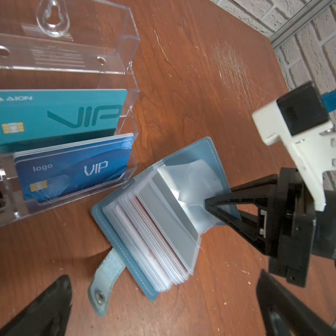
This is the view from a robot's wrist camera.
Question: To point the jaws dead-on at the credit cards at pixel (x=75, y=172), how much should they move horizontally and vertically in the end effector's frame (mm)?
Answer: left 70 millimetres and up 22 millimetres

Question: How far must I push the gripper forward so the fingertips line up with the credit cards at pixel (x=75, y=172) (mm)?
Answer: 76 millimetres

